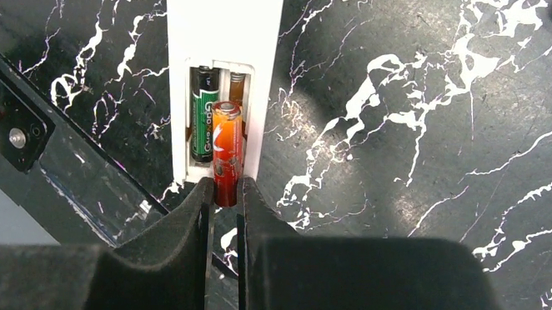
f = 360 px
How far the fingers are from the red battery at (228, 155)?
A: 2.2 cm B: 1.1 cm
A: 2.2 cm
